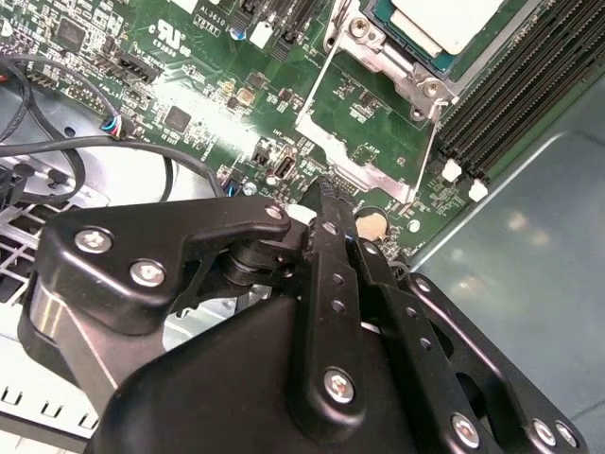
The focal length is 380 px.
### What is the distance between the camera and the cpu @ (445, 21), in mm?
163mm

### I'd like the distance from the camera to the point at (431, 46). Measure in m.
0.170m

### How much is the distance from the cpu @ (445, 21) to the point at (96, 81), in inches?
6.6in

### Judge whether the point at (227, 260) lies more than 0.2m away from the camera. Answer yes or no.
No

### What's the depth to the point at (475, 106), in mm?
188mm

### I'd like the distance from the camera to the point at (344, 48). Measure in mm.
164mm

